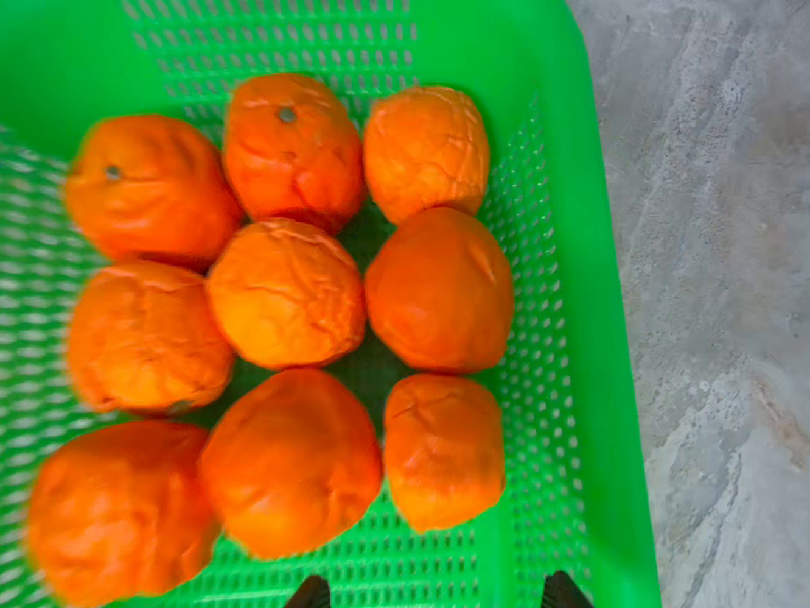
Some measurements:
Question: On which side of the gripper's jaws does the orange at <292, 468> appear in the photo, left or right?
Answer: left

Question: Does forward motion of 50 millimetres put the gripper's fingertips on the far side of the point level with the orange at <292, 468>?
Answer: no

